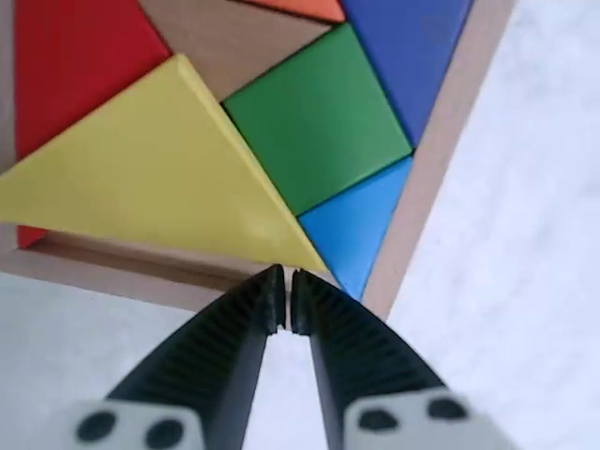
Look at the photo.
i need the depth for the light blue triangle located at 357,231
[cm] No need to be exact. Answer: 12
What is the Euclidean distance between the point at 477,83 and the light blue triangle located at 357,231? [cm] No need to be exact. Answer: 5
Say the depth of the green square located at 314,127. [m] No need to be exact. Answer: 0.11
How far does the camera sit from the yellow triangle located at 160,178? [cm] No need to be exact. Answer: 11
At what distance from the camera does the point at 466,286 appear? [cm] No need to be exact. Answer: 14
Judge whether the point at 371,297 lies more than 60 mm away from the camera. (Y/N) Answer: Y
